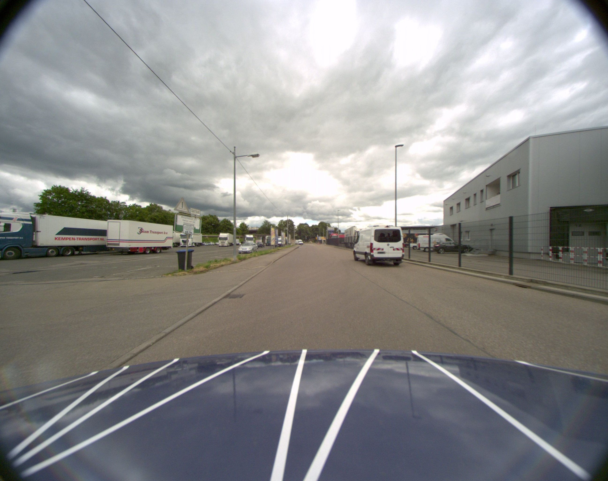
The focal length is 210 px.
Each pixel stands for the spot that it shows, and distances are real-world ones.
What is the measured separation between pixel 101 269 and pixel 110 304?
10280mm

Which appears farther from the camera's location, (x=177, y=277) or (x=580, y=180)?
(x=580, y=180)

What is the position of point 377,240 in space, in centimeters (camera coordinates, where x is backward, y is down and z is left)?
(-1138, -15, -383)

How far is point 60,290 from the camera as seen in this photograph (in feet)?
23.4

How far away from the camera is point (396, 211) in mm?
18140

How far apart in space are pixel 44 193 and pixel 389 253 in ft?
316

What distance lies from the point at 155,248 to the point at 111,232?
5.06 metres

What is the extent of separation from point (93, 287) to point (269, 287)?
244 inches

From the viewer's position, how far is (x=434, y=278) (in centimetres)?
893

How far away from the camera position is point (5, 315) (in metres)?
4.73

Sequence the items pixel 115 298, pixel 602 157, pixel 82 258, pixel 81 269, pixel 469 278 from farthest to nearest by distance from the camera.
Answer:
pixel 82 258 → pixel 602 157 → pixel 81 269 → pixel 469 278 → pixel 115 298

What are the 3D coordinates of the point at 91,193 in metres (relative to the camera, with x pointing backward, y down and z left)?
(-67.68, -15.64, 67.82)

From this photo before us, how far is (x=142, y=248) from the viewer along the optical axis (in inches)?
1034

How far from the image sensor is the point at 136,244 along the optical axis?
25.2m

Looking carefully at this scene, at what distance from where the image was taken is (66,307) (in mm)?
5361

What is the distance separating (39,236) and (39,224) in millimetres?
1124

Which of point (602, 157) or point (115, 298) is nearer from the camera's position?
point (115, 298)

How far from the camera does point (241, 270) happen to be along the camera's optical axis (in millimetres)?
12230

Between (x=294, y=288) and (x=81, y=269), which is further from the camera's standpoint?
(x=81, y=269)

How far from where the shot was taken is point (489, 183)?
23515 millimetres

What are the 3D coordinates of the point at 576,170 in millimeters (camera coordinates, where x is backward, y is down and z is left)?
(-15683, -5318, -19940)

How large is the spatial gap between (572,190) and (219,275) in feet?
82.6

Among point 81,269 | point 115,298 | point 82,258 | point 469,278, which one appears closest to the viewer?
point 115,298
